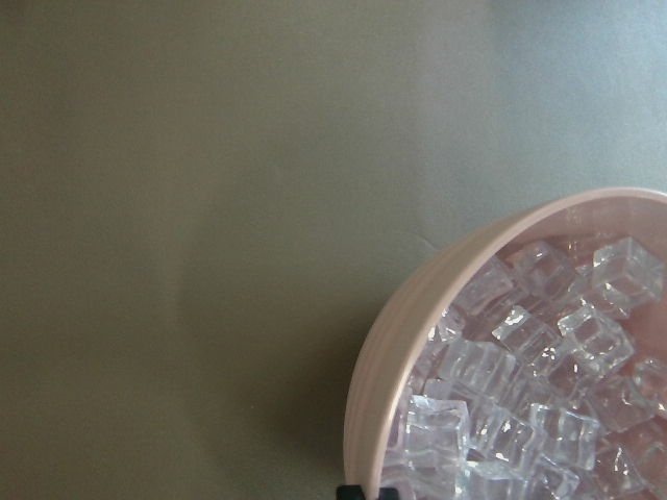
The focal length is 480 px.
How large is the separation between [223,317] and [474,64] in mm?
191

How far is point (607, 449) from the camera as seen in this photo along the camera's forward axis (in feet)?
0.74

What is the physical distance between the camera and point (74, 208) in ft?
0.67

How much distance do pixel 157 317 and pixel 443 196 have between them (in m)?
0.16

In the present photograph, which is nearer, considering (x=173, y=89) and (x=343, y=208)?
(x=173, y=89)

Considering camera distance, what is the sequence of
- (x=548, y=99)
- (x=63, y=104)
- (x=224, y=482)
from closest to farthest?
(x=63, y=104) → (x=224, y=482) → (x=548, y=99)

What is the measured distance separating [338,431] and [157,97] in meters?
0.18

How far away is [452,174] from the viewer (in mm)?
262

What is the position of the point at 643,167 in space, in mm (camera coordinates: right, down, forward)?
(196, -53, 308)

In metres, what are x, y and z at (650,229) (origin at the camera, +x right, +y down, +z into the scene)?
(0.132, -0.008, 0.203)

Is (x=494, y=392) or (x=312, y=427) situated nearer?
(x=494, y=392)

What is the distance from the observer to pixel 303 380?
23.5 cm

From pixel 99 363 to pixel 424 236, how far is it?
0.17 m

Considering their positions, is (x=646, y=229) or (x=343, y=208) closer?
(x=646, y=229)

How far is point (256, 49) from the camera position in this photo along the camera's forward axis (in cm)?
22.9

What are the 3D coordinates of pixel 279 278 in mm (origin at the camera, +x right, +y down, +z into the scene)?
(-28, 14, 232)

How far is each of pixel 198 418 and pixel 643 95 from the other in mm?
328

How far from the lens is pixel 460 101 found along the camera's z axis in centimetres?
26.4

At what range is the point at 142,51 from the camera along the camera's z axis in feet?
0.70

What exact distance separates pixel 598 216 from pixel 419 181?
8.8 centimetres

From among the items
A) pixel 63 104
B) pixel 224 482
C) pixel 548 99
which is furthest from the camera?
pixel 548 99

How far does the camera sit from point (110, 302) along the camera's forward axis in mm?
208

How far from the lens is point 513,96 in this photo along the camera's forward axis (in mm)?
276
